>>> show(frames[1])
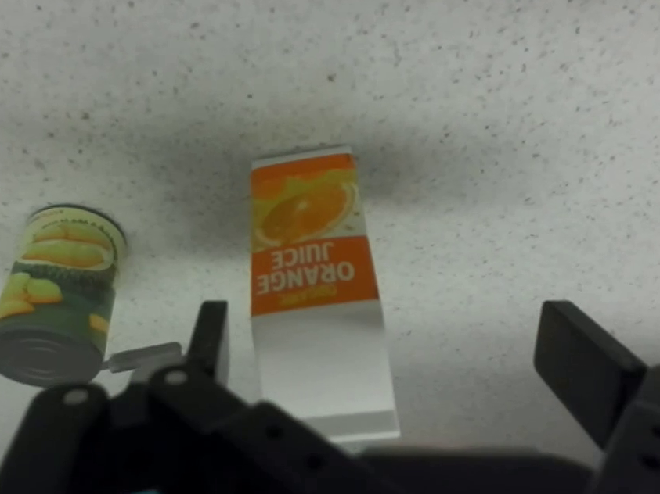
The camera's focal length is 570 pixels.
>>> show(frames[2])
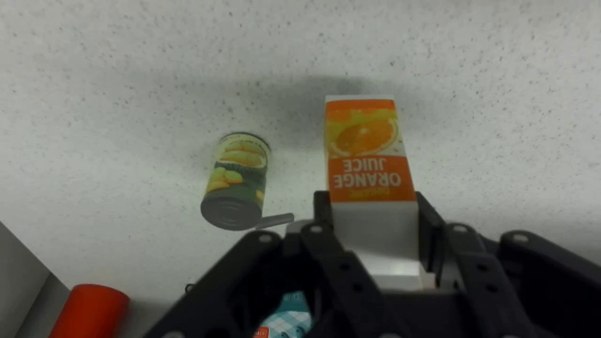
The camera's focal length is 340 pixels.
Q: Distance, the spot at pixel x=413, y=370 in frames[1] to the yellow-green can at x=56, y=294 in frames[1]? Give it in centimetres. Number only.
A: 22.2
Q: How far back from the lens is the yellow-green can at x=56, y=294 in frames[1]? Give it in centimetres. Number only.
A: 19.9
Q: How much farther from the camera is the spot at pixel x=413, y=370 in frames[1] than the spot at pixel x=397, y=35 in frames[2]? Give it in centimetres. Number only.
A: 15.2
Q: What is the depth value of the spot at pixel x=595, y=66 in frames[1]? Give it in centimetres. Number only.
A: 20.4
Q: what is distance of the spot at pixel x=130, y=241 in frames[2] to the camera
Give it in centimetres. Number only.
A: 40.1
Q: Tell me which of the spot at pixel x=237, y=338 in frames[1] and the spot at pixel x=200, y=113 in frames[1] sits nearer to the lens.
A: spot at pixel x=200, y=113 in frames[1]
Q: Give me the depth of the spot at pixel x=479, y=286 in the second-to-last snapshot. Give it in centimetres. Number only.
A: 29.3
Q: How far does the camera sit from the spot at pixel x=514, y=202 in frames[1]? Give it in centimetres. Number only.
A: 25.0
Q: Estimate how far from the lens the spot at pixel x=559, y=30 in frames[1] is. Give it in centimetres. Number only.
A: 19.3
